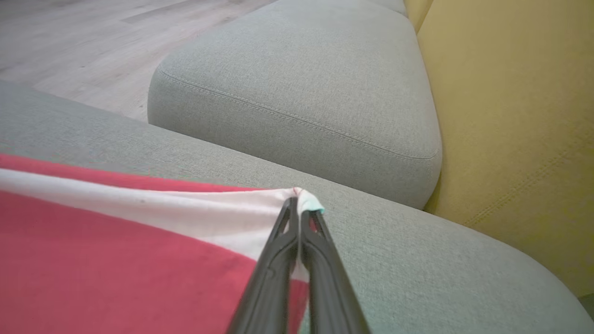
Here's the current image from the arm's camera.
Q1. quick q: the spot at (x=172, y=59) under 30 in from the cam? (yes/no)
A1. yes

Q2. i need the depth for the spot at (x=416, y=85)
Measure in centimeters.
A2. 50.0

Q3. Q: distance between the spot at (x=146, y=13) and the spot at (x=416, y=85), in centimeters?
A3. 175.5

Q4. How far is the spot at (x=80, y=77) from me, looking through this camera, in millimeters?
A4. 869

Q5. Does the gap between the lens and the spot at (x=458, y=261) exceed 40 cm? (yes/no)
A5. no

